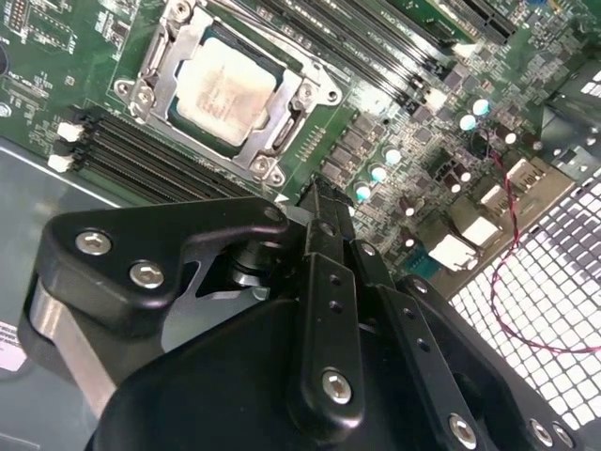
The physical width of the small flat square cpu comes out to 1.8 inches.
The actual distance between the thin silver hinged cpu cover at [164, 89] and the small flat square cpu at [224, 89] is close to 1.2 inches.
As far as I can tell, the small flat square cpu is 7.3 inches from the camera.
